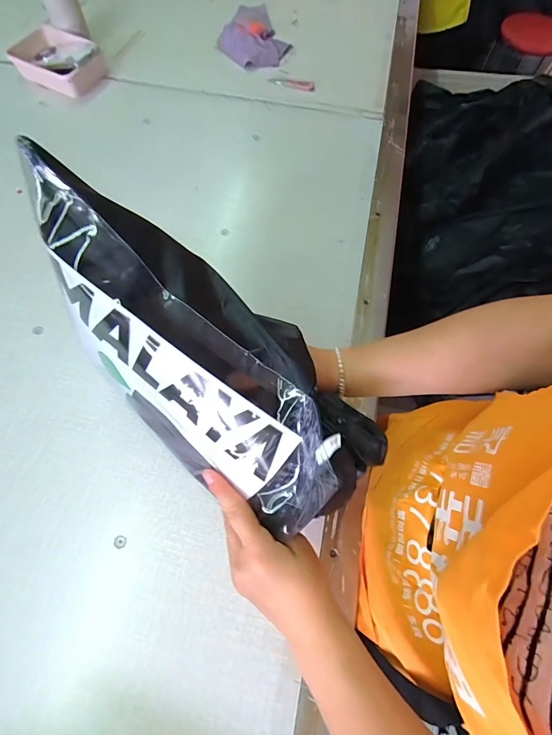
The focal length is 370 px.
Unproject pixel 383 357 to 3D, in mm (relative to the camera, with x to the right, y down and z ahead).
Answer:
(97, -9, 332)

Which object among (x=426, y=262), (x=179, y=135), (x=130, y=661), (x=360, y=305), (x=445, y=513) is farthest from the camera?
(x=426, y=262)

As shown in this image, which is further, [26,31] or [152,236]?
[26,31]

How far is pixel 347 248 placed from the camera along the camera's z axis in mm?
609

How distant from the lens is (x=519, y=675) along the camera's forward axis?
17.8 centimetres

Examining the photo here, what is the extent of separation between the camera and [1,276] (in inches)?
22.20

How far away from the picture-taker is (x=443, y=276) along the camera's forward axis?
35.21 inches

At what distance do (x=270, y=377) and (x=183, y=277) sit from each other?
103 mm

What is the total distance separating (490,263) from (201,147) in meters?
0.695

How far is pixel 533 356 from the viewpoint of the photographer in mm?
303

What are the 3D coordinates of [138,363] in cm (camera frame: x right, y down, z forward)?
(-10.5, -0.3, 28.1)

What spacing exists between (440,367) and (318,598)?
0.692ft

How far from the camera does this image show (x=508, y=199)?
902 millimetres

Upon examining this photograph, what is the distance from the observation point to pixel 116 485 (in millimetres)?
463

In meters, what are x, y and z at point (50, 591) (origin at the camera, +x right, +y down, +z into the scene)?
(-0.256, 0.256, 0.418)

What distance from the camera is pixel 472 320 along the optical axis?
0.327 metres

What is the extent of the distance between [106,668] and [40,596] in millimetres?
109

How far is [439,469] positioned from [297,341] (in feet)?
0.605

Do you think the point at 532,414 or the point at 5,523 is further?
the point at 5,523

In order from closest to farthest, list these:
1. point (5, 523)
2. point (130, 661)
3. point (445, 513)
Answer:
point (445, 513), point (130, 661), point (5, 523)

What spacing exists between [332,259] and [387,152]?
27.7 centimetres

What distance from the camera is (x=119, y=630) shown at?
40.2 cm

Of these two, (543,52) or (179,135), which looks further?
(543,52)
